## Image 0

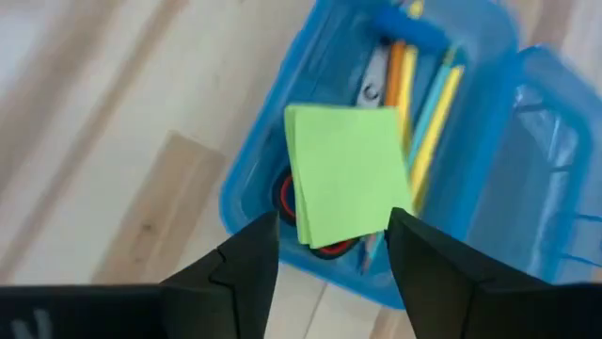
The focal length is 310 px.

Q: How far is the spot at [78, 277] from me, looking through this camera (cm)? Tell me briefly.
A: Roughly 16.9 cm from the viewpoint.
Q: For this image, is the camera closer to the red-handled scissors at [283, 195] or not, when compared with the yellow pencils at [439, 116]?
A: yes
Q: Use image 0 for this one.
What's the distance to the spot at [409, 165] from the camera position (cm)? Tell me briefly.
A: Roughly 21.2 cm.
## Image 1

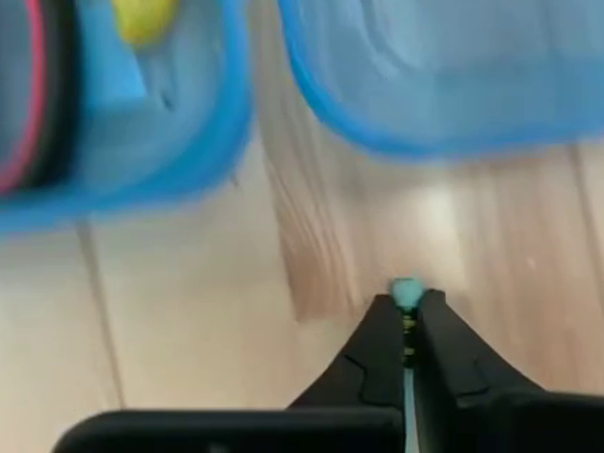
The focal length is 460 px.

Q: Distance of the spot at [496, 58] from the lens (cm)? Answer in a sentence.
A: I'd estimate 9.9 cm.
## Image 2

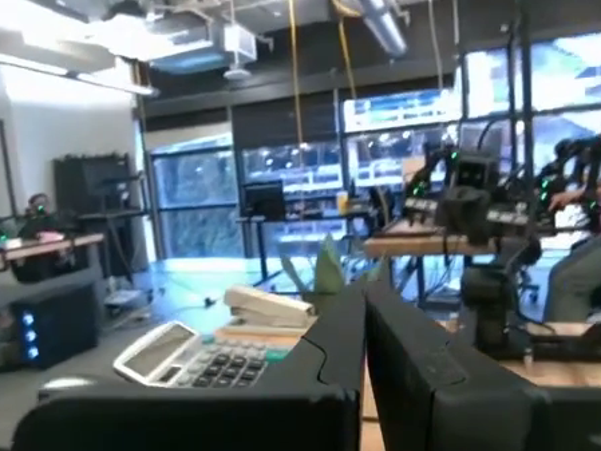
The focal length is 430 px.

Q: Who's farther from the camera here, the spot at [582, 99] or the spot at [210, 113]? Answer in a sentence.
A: The farther one is the spot at [210, 113].
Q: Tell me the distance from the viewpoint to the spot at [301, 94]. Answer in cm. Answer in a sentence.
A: That's 491.3 cm.
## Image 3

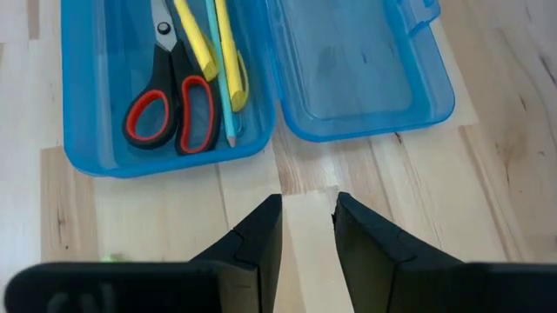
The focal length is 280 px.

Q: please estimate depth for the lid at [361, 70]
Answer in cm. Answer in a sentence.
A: It's 24.3 cm away.
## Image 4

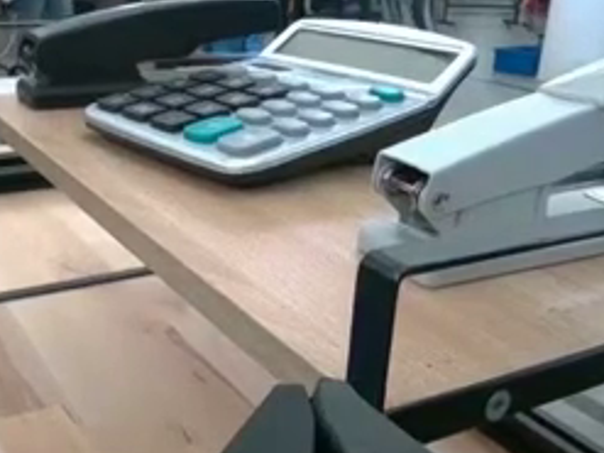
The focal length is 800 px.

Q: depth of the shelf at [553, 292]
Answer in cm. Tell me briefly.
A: About 23.4 cm.
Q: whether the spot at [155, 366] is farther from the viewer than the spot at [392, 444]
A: yes
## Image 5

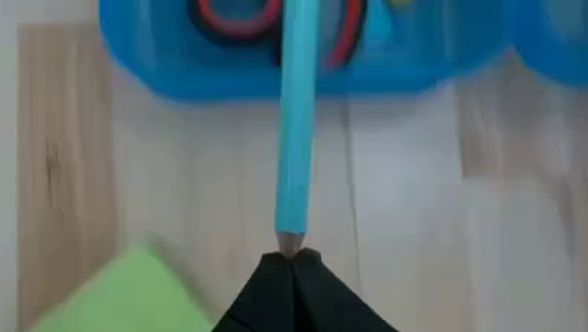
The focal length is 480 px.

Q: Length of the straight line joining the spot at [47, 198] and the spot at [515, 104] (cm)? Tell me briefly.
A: About 18.9 cm apart.
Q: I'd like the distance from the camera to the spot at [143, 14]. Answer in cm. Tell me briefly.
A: Looks like 19.0 cm.
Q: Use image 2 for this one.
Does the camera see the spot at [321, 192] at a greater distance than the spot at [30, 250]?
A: yes
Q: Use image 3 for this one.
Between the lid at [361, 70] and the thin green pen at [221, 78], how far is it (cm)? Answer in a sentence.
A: It comes to 11.8 cm.
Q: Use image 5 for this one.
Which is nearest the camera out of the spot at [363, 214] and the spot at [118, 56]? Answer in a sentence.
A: The closer one is the spot at [118, 56].
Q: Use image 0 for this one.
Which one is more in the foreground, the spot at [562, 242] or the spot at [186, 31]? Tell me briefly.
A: Should be the spot at [186, 31].
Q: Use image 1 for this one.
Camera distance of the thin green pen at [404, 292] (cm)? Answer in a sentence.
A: It's roughly 9.9 cm from the lens.
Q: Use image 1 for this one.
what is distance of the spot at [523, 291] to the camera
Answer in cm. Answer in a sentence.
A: The depth is 10.1 cm.
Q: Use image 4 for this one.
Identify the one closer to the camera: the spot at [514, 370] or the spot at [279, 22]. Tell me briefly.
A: The spot at [514, 370], I think.
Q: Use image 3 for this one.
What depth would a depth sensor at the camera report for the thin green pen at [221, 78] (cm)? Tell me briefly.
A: Maybe 22.6 cm.
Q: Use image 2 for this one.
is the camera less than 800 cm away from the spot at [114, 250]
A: yes
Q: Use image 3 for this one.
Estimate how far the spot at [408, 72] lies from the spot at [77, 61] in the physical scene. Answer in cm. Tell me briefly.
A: 26.0 cm or so.
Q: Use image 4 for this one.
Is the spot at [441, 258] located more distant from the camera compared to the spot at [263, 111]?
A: no
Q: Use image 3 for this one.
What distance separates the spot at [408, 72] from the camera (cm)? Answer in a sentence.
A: Its depth is about 24.2 cm.
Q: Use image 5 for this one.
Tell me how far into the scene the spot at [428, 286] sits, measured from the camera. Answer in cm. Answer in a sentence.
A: It's roughly 19.0 cm from the lens.
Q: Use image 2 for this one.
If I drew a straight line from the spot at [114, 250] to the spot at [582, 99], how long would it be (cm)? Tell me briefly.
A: 468.4 cm or so.
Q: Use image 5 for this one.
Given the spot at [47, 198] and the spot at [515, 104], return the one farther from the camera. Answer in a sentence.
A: That would be the spot at [515, 104].
